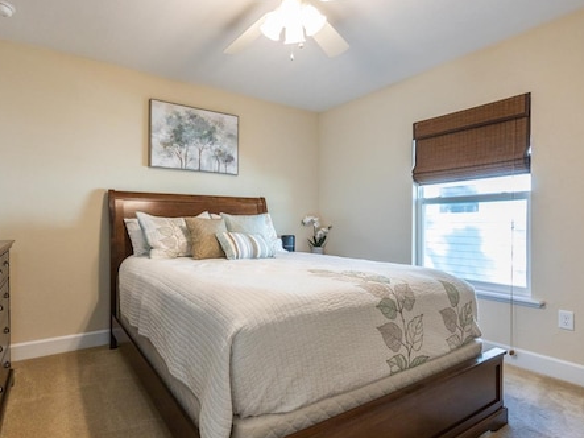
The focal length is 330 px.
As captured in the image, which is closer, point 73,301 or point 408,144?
point 73,301

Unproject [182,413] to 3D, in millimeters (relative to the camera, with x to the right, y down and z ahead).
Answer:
(-448, 791, 1245)

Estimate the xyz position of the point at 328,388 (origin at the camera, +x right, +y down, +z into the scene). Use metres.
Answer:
(0.12, 0.61, 1.19)

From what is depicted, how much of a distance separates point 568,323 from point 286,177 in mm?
2756

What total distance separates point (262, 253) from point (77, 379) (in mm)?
1571

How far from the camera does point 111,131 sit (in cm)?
276

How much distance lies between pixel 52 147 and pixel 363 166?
3.04 meters

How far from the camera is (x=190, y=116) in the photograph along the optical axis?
320 cm

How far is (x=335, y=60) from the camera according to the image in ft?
9.78

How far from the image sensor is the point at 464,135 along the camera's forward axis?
119 inches

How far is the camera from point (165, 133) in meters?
3.04

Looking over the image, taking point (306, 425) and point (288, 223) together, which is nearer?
point (306, 425)

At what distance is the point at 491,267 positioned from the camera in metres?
2.94

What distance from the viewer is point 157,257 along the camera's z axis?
7.69 ft

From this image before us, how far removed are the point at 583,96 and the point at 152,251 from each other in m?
3.13

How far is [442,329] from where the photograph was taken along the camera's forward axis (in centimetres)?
169

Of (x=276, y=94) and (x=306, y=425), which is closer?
(x=306, y=425)

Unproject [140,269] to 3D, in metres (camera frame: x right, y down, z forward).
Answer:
(-1.00, 0.34, 2.03)

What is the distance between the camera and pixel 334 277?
1.65 meters

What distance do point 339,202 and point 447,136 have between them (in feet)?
4.35

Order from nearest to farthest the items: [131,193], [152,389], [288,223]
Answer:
[152,389] → [131,193] → [288,223]

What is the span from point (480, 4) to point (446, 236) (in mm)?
1756

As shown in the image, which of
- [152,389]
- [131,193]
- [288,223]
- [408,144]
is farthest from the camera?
[288,223]
